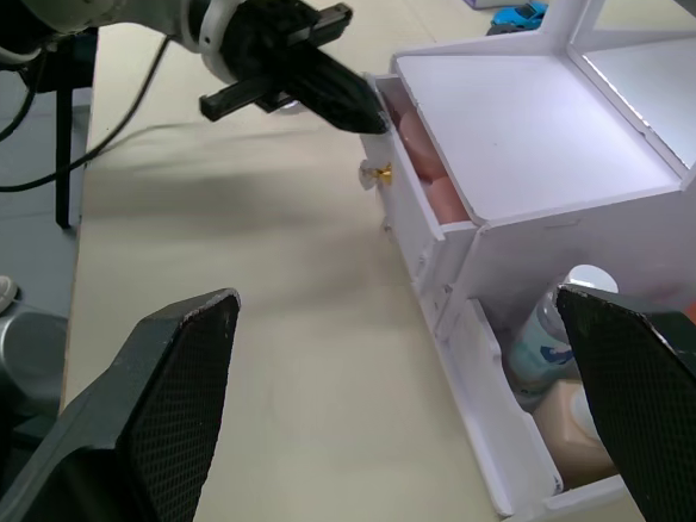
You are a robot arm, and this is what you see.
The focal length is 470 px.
Operator: what is distance of the small gold knob located at (380,174) to the camera
Use centimetres.
Robot: Roughly 29.9 centimeters from the viewpoint.
Operator: Tell me: pixel (485,185) or pixel (352,379), which is nearer the camera?
Robot: Pixel (485,185) is closer.
Operator: At what distance from the camera does pixel (490,418) appear (centimetres)?
Robot: About 25.4 centimeters from the camera.
Operator: What's the z-distance of pixel (381,219) from the camera (centimetres)?
Robot: About 38.7 centimeters.
Operator: Now find how far pixel (381,219) is from the small gold knob located at (380,174). Use centimetres.
Robot: Just about 9.1 centimeters.
Operator: Between pixel (477,176) and pixel (485,185), what's the distance (centimetres)?
Robot: 0.7 centimeters
Operator: What's the depth of pixel (477,176) in this frame (centimetres)?
Robot: Depth: 24.3 centimeters.
